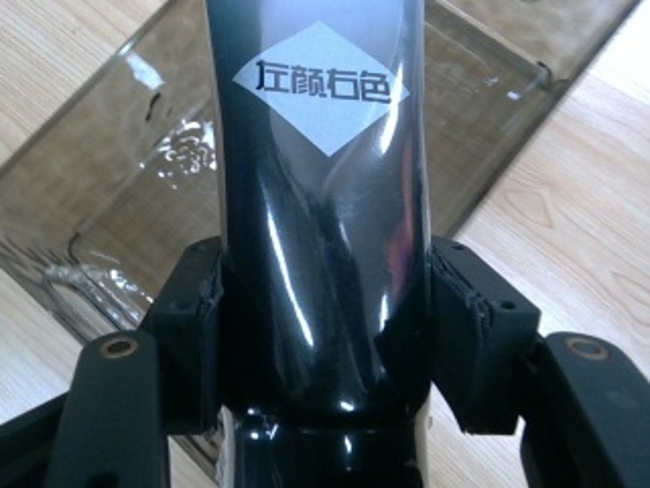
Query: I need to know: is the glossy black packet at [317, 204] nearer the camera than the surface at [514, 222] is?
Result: Yes.
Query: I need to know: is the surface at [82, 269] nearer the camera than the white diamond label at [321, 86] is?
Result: No.
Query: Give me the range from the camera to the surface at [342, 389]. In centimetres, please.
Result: Approximately 7.4 cm.
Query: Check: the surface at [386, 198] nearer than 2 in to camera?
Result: No.
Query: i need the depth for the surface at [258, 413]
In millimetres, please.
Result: Approximately 75 mm.
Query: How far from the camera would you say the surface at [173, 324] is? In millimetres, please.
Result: Approximately 67 mm.
